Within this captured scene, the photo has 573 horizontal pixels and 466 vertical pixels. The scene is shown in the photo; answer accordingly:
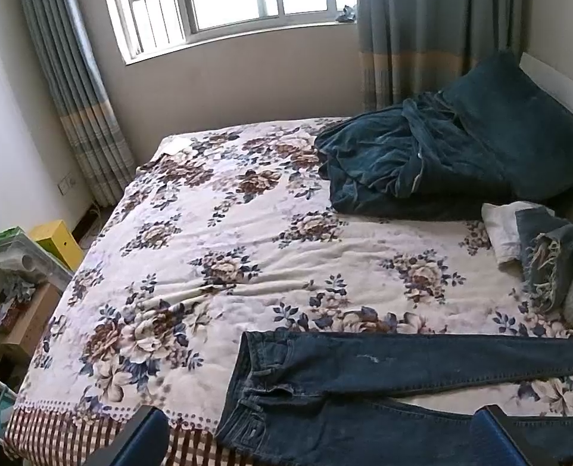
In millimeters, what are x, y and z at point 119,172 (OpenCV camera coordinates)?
(-1100, -432, 2210)

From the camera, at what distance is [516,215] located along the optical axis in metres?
0.887

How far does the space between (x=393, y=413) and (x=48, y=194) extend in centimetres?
225.3

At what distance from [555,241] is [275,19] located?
68.41 inches

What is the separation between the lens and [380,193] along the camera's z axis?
113.3 cm

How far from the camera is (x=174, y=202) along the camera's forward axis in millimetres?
1391

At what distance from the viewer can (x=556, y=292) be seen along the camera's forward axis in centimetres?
75.4

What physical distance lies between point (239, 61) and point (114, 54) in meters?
0.782

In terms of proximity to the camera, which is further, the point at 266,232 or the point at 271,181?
the point at 271,181

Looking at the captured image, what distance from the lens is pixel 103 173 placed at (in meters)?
2.205

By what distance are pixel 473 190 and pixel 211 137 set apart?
1.273m

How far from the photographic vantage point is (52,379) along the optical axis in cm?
83.3

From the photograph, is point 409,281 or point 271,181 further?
point 271,181

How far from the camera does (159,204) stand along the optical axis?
1400mm

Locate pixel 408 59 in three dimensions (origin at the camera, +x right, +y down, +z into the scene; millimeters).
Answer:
(591, -915, 1642)

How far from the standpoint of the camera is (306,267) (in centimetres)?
101.1

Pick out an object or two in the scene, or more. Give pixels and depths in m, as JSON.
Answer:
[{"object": "floral bedspread", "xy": [227, 265], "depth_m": 1.062}]

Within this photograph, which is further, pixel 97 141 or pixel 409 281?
pixel 97 141
